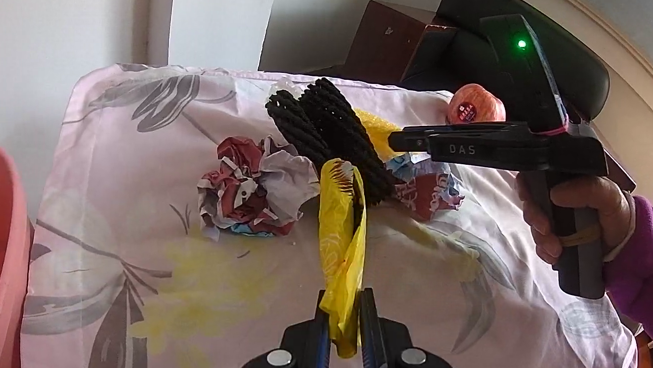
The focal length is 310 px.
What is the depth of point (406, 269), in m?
0.210
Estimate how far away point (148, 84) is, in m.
0.233
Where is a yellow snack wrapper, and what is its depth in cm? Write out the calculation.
Position in the image: (342, 208)
Edges: (320, 257), (363, 258)
Size in the image = sqrt((363 - 320)**2 + (258 - 257)**2) = 43 px
True size ~ 1.8 cm
Depth = focal length * true size / size in the image = 310 * 1.8 / 43 = 13.0 cm
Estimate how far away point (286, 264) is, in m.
0.182
